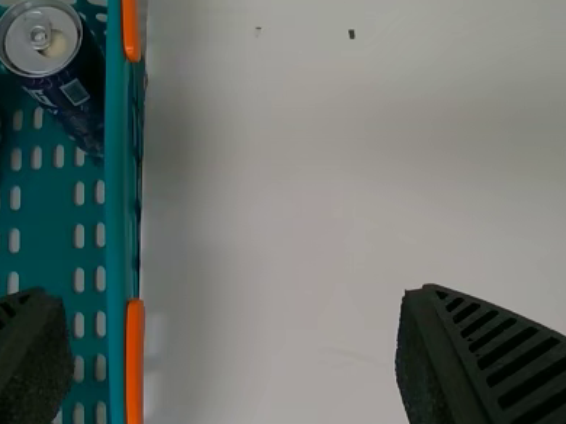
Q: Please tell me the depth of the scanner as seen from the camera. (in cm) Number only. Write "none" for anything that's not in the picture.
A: none
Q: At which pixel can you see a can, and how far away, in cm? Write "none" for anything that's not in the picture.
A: x=45, y=48, 34.6 centimetres
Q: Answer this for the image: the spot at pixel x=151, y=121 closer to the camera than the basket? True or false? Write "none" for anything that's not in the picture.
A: False
